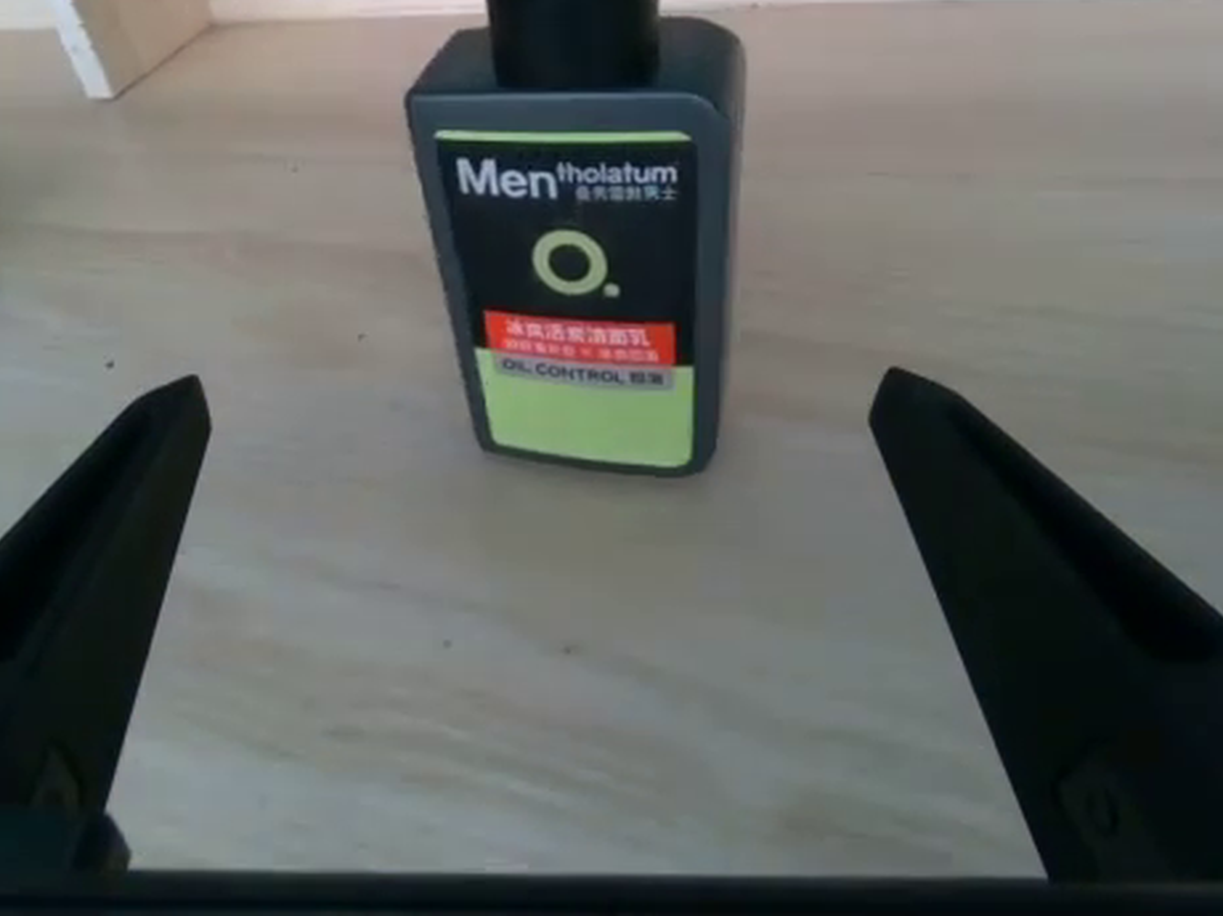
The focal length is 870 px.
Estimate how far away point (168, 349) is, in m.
0.30
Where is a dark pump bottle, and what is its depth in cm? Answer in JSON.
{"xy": [577, 104], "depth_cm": 15.8}
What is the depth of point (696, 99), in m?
0.15
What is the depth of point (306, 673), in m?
0.20
